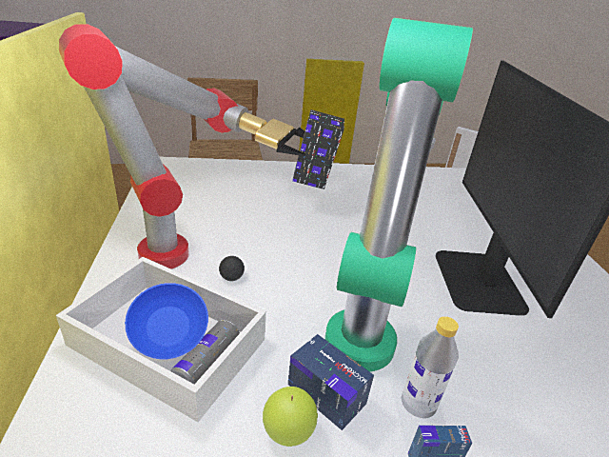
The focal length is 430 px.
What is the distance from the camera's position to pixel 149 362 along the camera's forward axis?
0.67m

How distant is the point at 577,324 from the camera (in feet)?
3.08

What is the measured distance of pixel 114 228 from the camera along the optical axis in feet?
3.59

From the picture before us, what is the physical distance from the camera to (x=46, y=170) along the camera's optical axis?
3.332ft

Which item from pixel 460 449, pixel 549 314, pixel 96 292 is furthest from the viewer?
pixel 96 292

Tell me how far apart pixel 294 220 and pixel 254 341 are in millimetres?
481

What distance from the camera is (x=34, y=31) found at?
95.4 cm

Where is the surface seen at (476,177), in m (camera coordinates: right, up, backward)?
(0.436, 0.129, -1.085)

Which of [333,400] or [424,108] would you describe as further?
[333,400]

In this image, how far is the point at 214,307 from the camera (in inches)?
32.96

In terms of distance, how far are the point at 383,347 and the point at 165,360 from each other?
395 millimetres

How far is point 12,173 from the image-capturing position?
0.87 metres

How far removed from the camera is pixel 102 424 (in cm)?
65.8

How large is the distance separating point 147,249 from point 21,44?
50.1 centimetres

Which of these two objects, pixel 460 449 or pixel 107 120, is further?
pixel 107 120

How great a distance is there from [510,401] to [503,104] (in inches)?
24.80

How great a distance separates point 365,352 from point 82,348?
1.644 feet

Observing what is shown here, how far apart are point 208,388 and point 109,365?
19.1 centimetres

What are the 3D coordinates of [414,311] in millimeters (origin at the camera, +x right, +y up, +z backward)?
(238, -181, -927)

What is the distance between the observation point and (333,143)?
3.324ft

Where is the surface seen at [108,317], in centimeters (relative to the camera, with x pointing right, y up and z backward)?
(-38.3, -17.4, -83.6)

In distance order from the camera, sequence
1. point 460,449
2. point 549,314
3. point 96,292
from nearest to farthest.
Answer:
point 460,449
point 549,314
point 96,292

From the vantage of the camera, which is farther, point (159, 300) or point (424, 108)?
point (159, 300)
